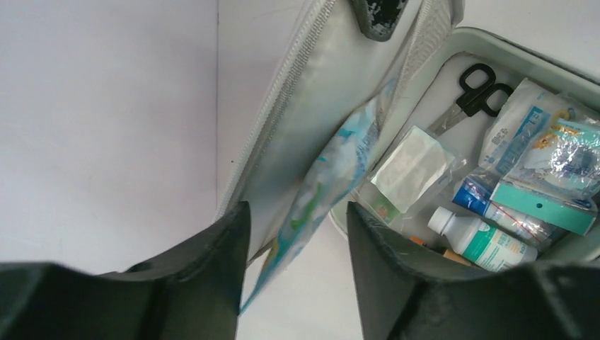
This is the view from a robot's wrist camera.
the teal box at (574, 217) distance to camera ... 27.3 cm
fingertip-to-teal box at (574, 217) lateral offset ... 24.8 cm to the right
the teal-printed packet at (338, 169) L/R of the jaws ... right
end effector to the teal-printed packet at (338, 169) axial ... 1.1 cm
